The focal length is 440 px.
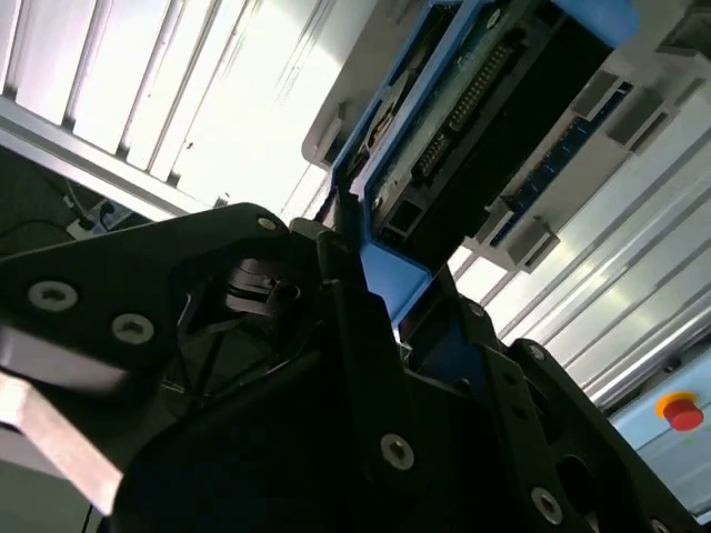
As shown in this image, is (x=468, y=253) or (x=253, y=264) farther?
(x=468, y=253)

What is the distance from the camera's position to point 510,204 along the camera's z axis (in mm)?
328

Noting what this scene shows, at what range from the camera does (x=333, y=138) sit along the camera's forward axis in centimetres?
30.1

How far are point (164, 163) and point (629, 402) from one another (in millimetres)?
479

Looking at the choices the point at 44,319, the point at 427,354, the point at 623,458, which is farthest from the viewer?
the point at 427,354

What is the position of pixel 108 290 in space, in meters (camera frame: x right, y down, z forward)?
(-0.039, 0.004, 0.069)

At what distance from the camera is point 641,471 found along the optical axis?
0.089 meters

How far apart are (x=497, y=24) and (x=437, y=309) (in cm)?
7.5

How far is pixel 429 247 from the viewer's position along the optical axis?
4.67 inches

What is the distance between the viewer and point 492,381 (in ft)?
0.296

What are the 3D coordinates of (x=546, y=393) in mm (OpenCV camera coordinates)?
(47, 31, 106)

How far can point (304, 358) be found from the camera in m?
0.083

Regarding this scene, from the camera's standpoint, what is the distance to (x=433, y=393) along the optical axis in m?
0.087

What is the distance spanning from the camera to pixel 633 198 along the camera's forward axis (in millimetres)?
346

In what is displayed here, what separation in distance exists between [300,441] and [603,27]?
0.102 m

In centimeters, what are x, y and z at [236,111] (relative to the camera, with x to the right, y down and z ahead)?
(-8.3, -10.9, 31.3)

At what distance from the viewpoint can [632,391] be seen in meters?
0.449

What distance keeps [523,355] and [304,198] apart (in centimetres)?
25.8

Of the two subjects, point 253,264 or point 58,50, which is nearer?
point 253,264

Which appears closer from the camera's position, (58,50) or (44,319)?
(44,319)

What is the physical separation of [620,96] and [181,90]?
0.954ft

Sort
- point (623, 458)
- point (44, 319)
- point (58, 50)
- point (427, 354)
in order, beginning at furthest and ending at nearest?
point (58, 50) > point (427, 354) > point (623, 458) > point (44, 319)

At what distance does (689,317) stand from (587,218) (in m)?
0.158
